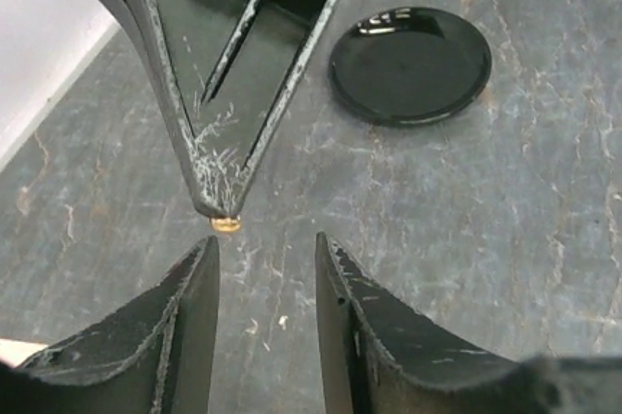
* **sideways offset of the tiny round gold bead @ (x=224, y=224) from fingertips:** 1.3 centimeters to the left
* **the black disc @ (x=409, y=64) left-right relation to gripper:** right
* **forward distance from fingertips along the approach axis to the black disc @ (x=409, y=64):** 34.8 centimeters
